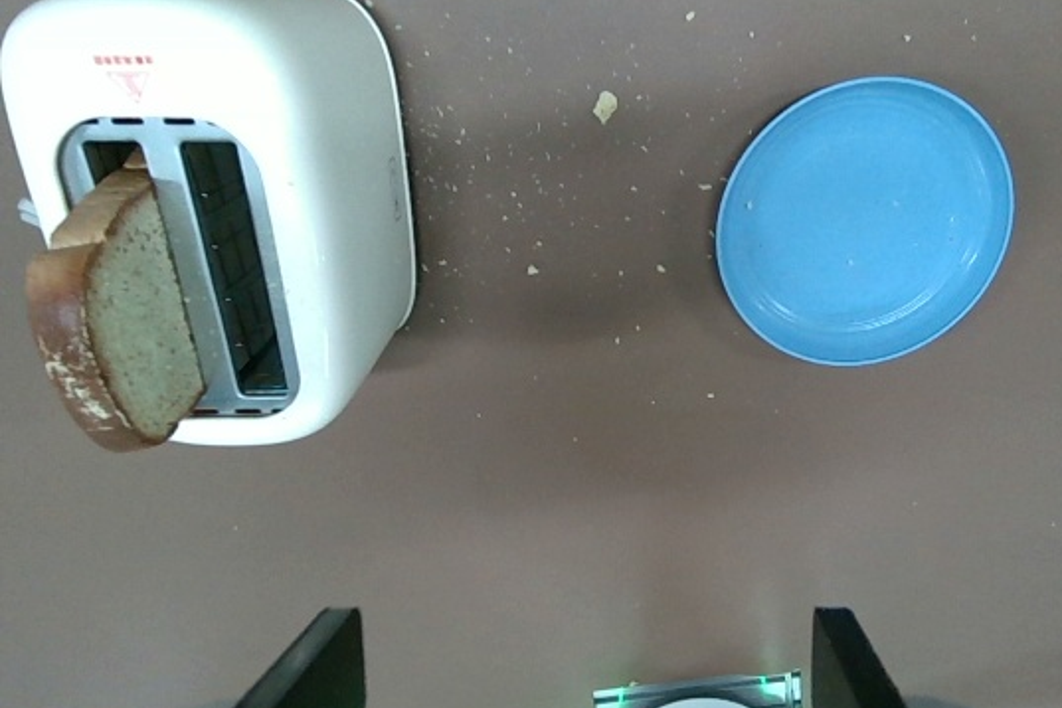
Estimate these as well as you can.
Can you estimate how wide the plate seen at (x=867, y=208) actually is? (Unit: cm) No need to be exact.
That'd be about 20cm.

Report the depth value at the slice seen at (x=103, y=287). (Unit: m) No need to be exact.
Approximately 0.30m.

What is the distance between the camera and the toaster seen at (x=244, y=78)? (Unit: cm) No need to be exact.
The depth is 32cm.

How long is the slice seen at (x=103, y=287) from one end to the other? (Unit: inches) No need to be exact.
Roughly 4in at its longest.

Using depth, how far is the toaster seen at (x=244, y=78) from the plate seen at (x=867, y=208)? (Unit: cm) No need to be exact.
Looks like 38cm.

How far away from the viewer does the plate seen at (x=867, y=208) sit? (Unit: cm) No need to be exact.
That's 52cm.

